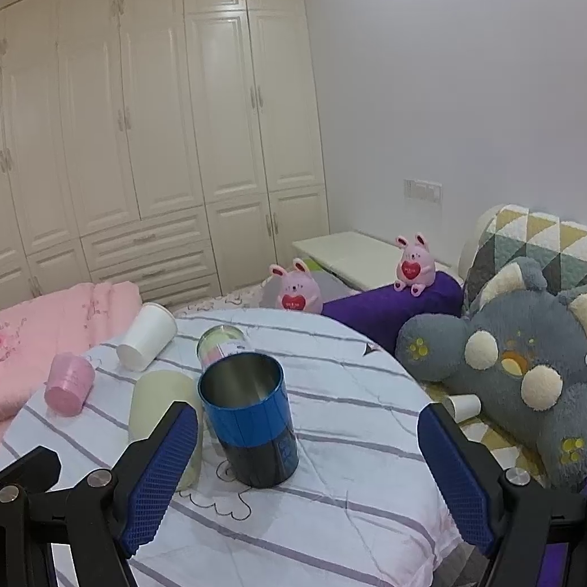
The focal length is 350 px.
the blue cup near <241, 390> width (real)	0.06 m.
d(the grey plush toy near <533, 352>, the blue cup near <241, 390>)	0.62 m.
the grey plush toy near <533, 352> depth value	0.61 m.
